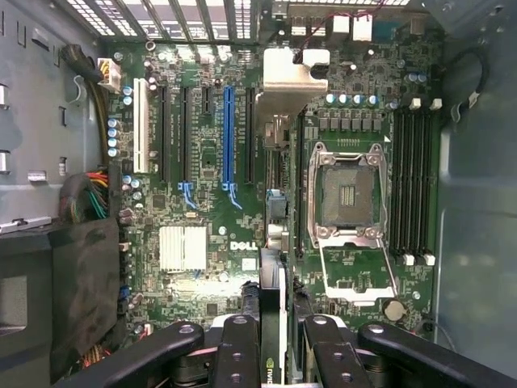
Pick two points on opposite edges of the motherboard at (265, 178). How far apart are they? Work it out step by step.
True span ~ 30.3 cm
Endpoints: (123, 178), (436, 178)
Span in the image = 436 - 123 = 313 px
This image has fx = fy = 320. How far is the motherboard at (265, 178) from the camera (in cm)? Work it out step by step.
Depth = focal length * true span / span in the image = 320 * 30.3 / 313 = 31.0 cm
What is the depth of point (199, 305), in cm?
31.3
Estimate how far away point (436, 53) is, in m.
0.306
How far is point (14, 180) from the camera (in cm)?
19.5
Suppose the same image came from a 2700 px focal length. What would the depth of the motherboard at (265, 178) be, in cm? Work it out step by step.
Depth = focal length * true span / span in the image = 2700 * 30.3 / 313 = 261.4 cm
